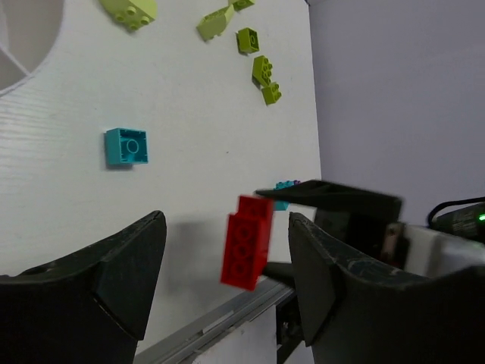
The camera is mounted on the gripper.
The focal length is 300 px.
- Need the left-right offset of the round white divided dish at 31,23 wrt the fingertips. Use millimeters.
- left: 115 mm
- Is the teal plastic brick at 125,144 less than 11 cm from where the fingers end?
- no
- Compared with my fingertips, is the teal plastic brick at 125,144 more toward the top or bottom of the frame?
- top
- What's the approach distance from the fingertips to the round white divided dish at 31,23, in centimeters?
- 10 cm
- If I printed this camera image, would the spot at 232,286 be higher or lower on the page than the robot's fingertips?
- lower
